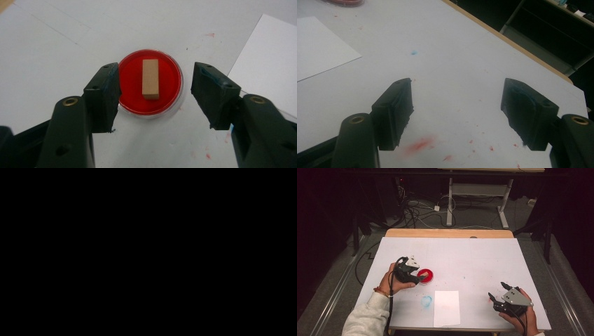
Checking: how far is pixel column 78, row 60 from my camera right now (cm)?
Its depth is about 20.0 centimeters.
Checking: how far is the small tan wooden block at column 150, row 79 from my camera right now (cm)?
Its depth is about 13.9 centimeters.
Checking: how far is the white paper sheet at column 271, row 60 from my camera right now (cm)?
Its depth is about 17.1 centimeters.
